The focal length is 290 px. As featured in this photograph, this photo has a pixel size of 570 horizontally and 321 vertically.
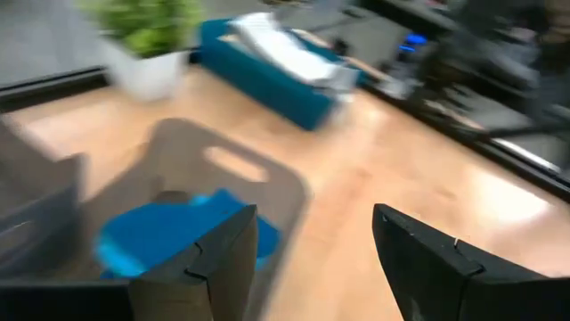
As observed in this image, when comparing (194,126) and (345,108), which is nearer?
(194,126)

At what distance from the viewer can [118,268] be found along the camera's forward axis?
0.147m

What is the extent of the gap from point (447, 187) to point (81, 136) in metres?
0.511

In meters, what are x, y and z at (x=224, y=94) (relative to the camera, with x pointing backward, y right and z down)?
(-0.458, -0.099, -0.109)

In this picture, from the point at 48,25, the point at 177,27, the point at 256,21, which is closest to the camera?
the point at 177,27

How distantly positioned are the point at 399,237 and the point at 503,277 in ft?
0.100

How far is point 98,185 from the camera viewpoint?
10.72 inches

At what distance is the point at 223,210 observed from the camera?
0.717 ft

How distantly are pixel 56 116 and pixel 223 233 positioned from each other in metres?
0.344

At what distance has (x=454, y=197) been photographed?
45.1 centimetres

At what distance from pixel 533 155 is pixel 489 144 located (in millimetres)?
125

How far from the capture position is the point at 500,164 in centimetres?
59.5

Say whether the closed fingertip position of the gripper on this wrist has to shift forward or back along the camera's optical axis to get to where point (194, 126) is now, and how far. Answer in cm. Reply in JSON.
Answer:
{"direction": "forward", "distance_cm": 14.1}

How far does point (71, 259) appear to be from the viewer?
8.42 inches

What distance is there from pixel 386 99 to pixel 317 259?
46.6 centimetres

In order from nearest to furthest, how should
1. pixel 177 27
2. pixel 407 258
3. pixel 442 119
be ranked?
pixel 407 258
pixel 177 27
pixel 442 119

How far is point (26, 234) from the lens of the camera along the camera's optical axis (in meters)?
0.168

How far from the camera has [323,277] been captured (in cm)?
27.5

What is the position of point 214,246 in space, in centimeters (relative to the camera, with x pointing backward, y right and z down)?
(-7.2, -1.8, 2.0)

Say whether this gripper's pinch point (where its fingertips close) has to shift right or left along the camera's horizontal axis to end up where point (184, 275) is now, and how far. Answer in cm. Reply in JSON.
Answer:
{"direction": "left", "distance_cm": 3.1}

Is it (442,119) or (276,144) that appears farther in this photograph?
(442,119)

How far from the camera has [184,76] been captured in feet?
1.511

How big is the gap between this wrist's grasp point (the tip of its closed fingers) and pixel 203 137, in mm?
175

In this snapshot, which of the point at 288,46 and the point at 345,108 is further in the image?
the point at 345,108

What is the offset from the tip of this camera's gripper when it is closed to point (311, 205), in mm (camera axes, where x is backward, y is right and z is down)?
(-230, 18, 30)

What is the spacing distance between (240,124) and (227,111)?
32mm

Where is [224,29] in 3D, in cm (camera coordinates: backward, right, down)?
(-47.8, -10.4, -22.3)
